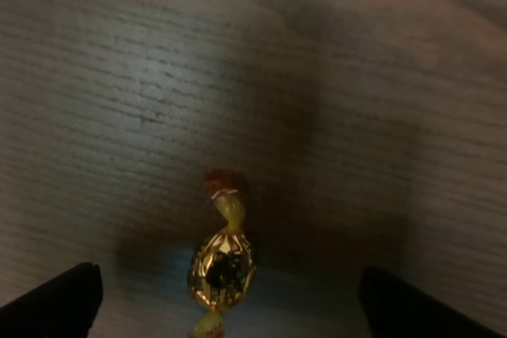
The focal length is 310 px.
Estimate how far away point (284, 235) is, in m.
0.102
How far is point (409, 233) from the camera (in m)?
0.099
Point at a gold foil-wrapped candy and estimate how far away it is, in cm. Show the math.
Location: (223, 267)
Opposite edges: (196, 252), (253, 262)
Apparent span = √((253 − 196)² + (262 − 252)²) = 58 px
Real span ≈ 1.8 cm
Distance = focal length × real span ÷ apparent span = 310 × 1.8 ÷ 58 = 9.6 cm
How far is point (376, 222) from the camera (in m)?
0.099
